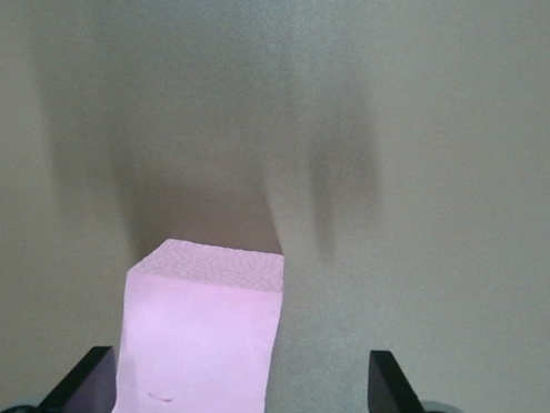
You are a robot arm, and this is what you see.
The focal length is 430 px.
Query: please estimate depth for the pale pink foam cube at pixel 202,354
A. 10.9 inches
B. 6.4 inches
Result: B
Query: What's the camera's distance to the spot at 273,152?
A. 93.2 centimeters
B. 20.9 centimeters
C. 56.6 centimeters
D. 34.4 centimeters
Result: B
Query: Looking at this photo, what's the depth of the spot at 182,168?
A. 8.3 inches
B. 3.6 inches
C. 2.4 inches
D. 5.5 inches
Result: A
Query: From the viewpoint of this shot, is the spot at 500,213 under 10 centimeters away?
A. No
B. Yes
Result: A
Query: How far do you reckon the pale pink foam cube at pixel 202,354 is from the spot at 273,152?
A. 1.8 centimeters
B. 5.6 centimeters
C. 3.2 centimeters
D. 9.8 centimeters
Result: D
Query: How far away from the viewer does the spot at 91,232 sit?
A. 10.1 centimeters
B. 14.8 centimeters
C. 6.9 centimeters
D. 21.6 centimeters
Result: D
